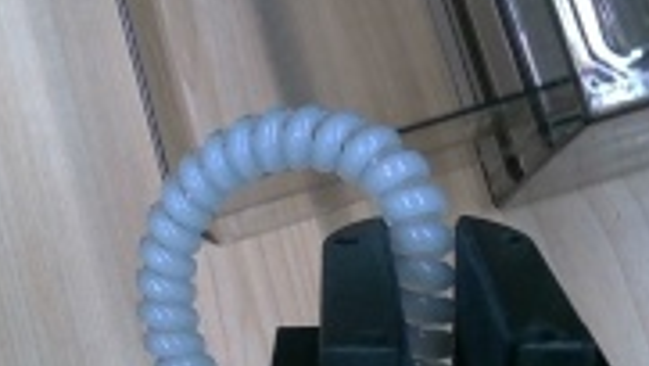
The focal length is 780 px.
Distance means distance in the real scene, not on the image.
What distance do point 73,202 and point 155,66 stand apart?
0.089 m

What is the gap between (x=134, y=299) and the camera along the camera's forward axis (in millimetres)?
247

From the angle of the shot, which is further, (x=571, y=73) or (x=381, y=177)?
(x=571, y=73)

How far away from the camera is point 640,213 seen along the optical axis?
9.57 inches

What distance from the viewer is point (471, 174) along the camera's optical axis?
24.8cm

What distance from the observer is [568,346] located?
0.071 metres

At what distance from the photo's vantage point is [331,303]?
0.081 metres

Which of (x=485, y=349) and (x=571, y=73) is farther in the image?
(x=571, y=73)

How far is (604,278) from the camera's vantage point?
24.0 centimetres

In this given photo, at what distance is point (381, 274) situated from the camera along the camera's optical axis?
0.086 m

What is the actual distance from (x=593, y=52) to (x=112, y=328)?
0.555 feet

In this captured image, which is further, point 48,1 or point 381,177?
point 48,1

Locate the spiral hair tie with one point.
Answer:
(267, 238)

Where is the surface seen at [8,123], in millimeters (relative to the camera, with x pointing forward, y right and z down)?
(261, -103, -19)

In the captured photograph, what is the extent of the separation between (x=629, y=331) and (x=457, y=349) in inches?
6.64

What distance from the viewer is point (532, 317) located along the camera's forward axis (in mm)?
74

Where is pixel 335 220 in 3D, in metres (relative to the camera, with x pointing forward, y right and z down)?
(0.249, 0.004, 0.012)

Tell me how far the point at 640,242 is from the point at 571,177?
4.4cm
